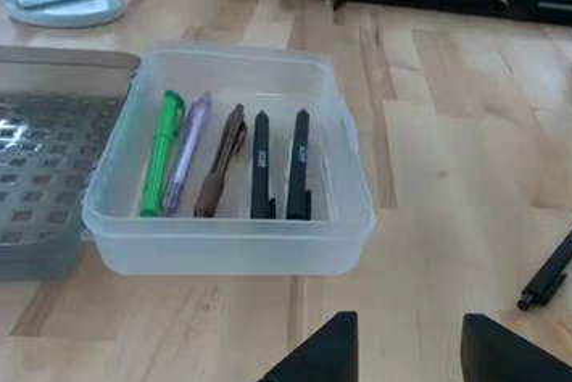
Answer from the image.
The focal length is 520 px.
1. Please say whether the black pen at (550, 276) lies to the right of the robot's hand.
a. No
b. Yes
b.
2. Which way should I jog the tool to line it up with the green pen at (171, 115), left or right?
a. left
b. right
a.
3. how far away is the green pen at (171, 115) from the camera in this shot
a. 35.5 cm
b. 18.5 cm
a.
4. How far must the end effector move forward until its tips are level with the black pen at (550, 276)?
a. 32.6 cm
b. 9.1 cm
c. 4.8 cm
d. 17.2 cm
d.
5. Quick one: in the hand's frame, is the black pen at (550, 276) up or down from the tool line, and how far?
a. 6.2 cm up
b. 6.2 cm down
b.
